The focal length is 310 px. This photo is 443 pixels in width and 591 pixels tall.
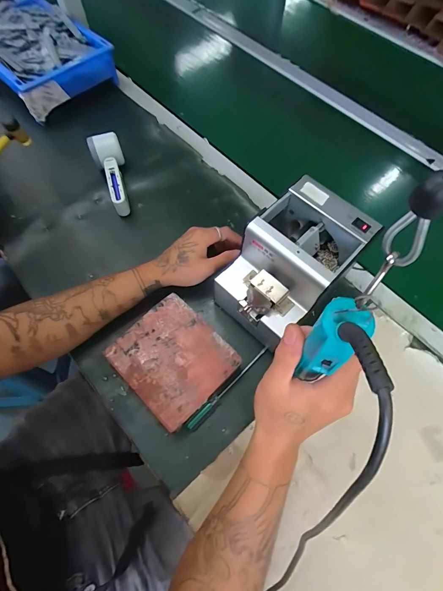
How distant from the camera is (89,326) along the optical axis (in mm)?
434

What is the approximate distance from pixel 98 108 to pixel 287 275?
58.9 cm

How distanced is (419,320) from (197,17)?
1023 millimetres

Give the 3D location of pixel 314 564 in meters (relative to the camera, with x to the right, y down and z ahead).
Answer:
(0.107, 0.310, 0.357)

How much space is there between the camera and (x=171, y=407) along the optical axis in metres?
0.391

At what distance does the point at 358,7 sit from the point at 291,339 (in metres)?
1.210

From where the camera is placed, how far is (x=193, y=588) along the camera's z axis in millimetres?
299

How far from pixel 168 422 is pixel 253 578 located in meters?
0.173

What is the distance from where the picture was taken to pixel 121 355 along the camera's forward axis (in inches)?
16.39

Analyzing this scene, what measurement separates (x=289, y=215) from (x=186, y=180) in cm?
25.0

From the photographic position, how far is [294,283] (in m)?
0.406

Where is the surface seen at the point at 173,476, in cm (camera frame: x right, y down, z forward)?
(-6.0, 22.9, 39.1)

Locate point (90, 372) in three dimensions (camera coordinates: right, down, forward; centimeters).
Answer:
(-19.0, 11.1, 44.6)

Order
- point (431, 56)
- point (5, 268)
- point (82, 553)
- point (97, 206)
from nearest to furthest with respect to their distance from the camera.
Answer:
point (82, 553) < point (97, 206) < point (5, 268) < point (431, 56)

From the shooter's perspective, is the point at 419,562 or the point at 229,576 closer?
the point at 229,576

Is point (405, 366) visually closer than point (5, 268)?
Yes

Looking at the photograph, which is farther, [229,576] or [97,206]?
[97,206]

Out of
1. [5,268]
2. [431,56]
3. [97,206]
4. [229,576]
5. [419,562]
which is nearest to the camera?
[229,576]

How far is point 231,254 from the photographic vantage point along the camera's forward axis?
475mm

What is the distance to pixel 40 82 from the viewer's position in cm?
63.9

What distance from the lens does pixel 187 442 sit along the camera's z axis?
41.0cm

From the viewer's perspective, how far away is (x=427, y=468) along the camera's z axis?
1.327 feet

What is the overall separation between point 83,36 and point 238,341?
68.8cm
